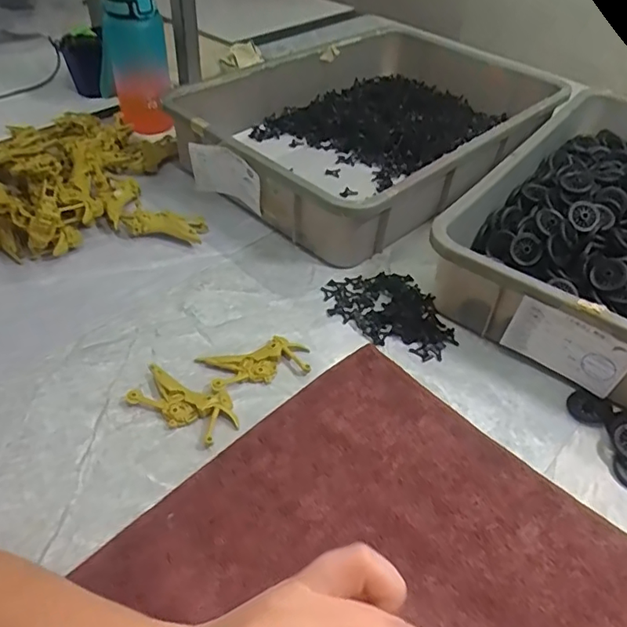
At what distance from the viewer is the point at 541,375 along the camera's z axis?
53.6 centimetres

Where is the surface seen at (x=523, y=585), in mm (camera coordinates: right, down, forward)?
(148, 193, 386)

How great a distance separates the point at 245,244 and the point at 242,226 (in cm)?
3.6

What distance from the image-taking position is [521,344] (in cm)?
53.2

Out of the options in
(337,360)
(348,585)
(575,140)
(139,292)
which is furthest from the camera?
(575,140)

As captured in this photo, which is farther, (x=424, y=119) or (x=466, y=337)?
(x=424, y=119)

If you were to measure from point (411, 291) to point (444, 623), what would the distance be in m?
0.330

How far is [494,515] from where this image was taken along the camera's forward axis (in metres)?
0.423

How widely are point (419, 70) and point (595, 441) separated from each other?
75.7 cm

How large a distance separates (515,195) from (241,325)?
0.384 meters

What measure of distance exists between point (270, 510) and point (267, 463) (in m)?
0.040

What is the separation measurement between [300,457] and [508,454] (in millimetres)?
177

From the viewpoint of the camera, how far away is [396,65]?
1028 mm

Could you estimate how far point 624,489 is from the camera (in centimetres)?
45.3

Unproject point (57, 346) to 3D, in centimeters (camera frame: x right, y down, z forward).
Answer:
(-24.9, 3.2, 53.1)

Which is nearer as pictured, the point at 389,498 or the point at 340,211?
the point at 389,498

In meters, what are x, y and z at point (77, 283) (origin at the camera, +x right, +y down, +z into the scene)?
(-0.267, -0.034, 0.616)

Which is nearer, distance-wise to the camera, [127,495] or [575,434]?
[127,495]

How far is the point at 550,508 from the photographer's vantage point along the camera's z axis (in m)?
0.429

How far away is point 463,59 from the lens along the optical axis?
3.031 feet

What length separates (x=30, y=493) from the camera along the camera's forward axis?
0.427 m

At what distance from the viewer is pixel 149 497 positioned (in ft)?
1.398

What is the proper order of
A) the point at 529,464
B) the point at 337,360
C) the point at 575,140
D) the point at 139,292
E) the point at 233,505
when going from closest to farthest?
1. the point at 233,505
2. the point at 529,464
3. the point at 337,360
4. the point at 139,292
5. the point at 575,140
